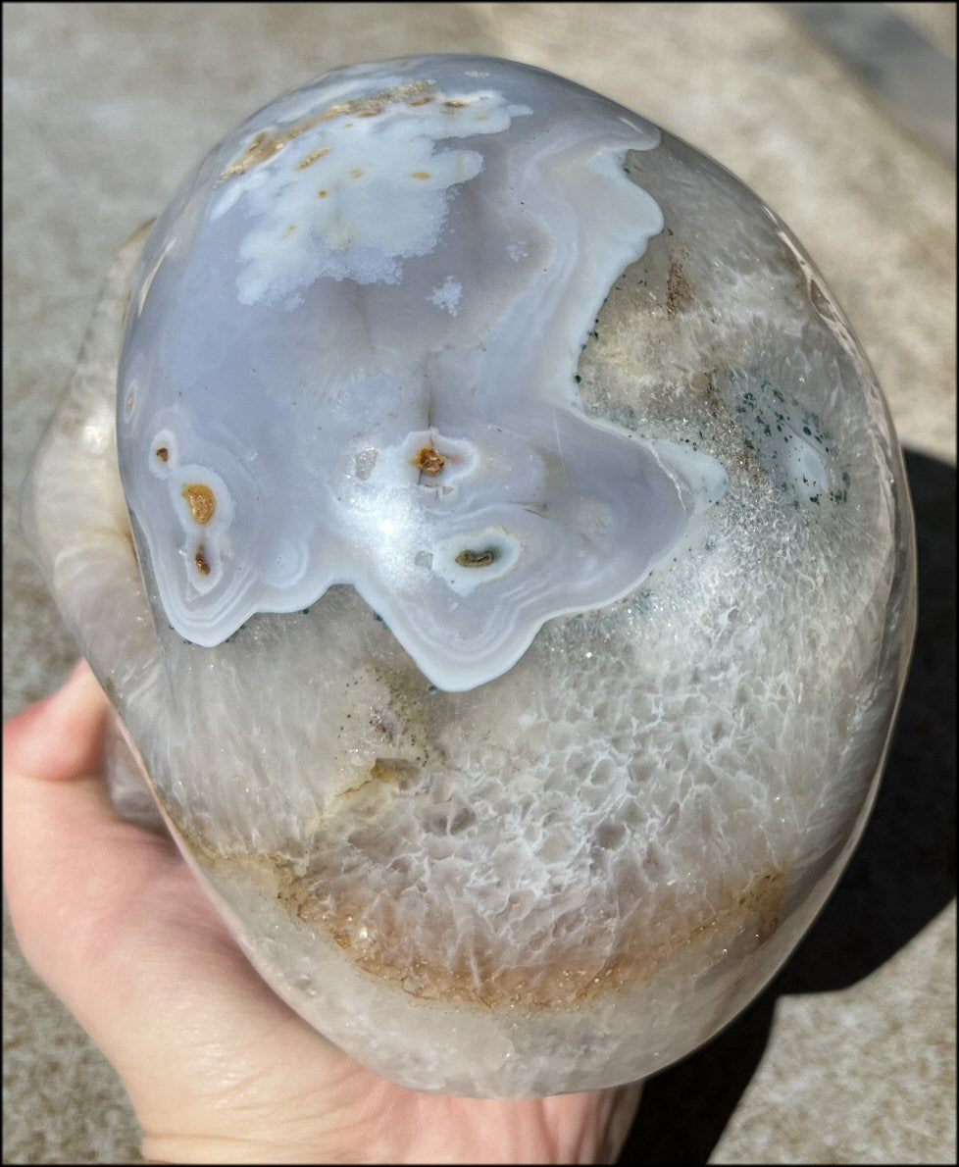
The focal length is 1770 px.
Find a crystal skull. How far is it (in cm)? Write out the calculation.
Location: (486, 566)
Edges: (368, 69), (613, 1085)
Size in the image = sqrt((613 - 368)^2 + (1085 - 69)^2) = 1045 px
Real size ≈ 16.0 cm
Depth = focal length * real size / size in the image = 1770 * 16.0 / 1045 = 27.1 cm
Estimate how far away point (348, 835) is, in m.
0.271
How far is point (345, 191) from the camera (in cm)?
27.4
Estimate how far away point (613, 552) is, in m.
0.262
